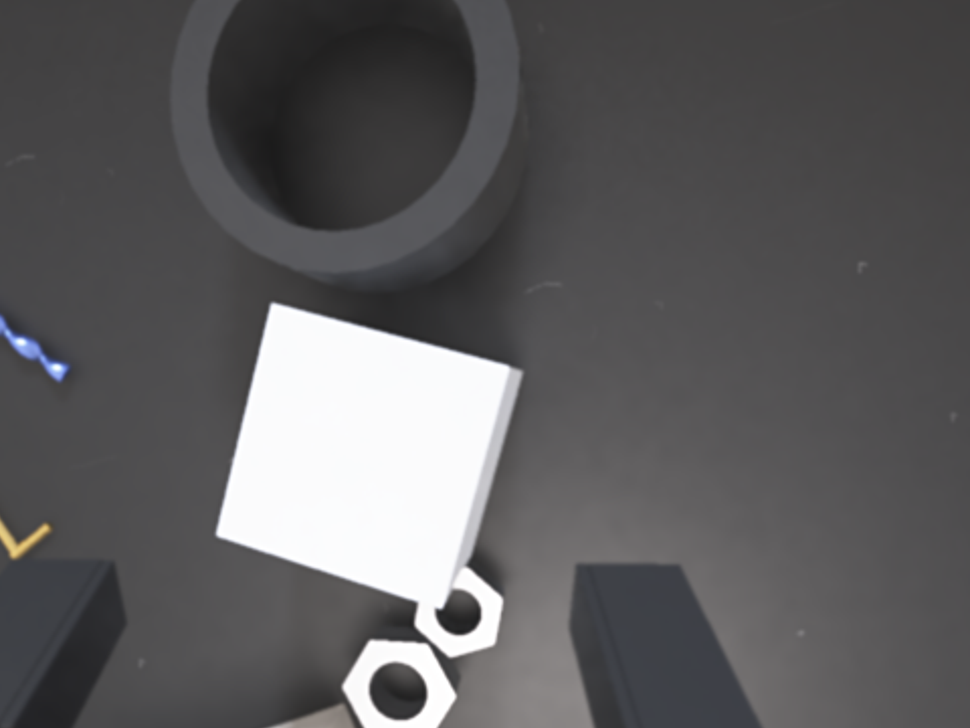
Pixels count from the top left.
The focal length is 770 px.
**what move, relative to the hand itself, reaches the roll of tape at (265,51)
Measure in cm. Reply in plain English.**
To get to the roll of tape: 3.9 cm to the left, 6.6 cm up and 18.3 cm forward.

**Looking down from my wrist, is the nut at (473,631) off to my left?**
no

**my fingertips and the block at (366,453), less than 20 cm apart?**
yes

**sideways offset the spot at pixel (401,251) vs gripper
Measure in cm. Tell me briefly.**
For the spot at pixel (401,251): 0.4 cm to the right.

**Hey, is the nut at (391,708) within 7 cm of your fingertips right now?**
no

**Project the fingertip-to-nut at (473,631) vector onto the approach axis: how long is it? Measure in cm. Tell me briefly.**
11.3 cm forward.

